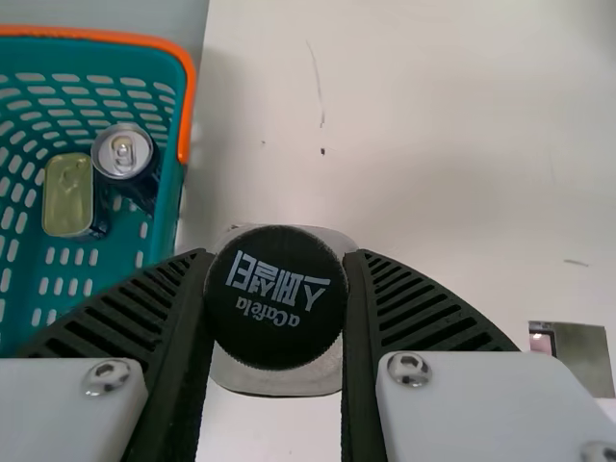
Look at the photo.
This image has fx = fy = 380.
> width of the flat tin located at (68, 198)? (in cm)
About 5.8 centimeters.
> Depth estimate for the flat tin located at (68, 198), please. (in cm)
About 43.0 centimeters.
